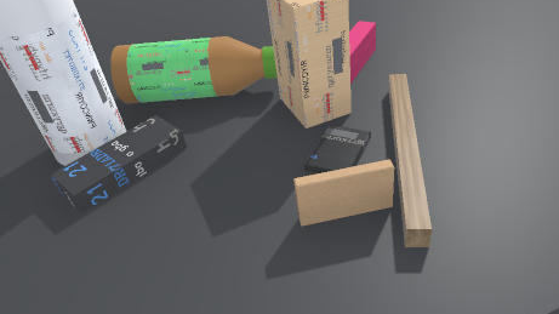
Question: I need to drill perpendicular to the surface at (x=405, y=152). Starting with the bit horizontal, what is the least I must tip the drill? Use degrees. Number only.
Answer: 89

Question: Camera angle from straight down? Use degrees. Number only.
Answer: 51

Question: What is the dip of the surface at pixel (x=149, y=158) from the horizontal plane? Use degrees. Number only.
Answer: 89

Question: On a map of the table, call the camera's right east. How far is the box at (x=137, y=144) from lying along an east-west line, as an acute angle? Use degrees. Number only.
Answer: 45

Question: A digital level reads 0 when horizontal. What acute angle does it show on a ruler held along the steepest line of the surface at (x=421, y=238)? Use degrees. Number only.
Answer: 90

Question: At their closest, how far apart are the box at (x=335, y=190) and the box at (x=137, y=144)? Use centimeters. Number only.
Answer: 13.3

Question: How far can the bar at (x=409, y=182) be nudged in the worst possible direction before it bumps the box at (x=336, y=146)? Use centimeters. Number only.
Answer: 1.9

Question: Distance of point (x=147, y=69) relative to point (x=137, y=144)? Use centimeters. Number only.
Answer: 8.5

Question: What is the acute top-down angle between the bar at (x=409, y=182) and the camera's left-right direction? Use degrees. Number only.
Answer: 83

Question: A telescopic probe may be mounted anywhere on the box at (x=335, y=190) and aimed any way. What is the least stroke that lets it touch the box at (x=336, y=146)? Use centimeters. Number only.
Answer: 2.7

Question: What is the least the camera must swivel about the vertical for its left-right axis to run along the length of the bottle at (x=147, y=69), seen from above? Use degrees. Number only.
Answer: 1

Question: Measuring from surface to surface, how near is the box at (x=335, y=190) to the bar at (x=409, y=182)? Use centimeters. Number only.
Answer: 0.6

